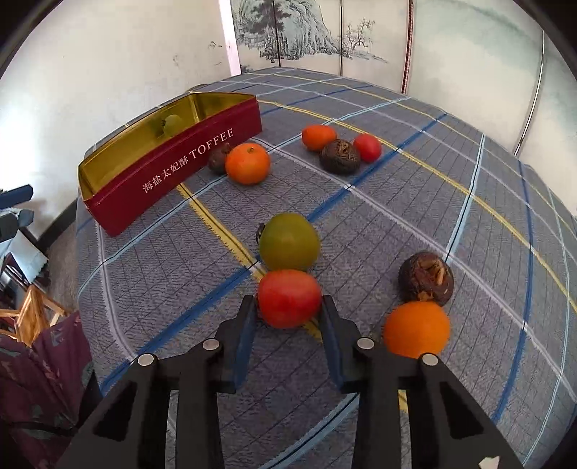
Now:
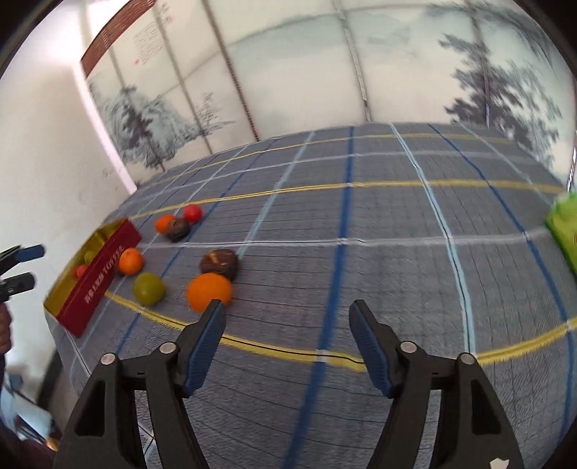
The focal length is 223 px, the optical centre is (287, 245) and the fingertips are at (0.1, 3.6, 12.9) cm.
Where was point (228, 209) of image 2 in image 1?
[412, 174]
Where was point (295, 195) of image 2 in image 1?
[490, 220]
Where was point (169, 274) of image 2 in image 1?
[319, 223]
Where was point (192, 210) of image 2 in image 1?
[371, 145]
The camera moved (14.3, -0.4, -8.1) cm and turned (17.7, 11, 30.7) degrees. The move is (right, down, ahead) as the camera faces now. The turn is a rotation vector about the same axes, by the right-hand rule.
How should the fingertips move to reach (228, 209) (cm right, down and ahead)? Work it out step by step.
In image 1: (412, 174)
Lens distortion: too large to triangulate
Depth ≈ 32.3 cm
Right of the camera ≈ -8.8 cm
Down from the camera ≈ -5.4 cm
From the fingertips = (right, down, depth) - fingertips = (-8.8, -5.4, 32.3) - (0.1, 3.6, 12.9) = (-8.9, -9.0, 19.4) cm
Is that point where the fingertips would close? no
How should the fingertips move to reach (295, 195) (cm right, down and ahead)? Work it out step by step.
In image 1: (490, 220)
Lens distortion: too large to triangulate
Depth ≈ 29.5 cm
Right of the camera = (x - centre x) · depth / focal length = (295 - 287) · 29.5 / 223 = 1.1 cm
Down from the camera = (y - centre y) · depth / focal length = (195 - 245) · 29.5 / 223 = -6.6 cm
From the fingertips = (right, down, depth) - fingertips = (1.1, -6.6, 29.5) - (0.1, 3.6, 12.9) = (1.0, -10.2, 16.6) cm
Is that point where the fingertips would close? no
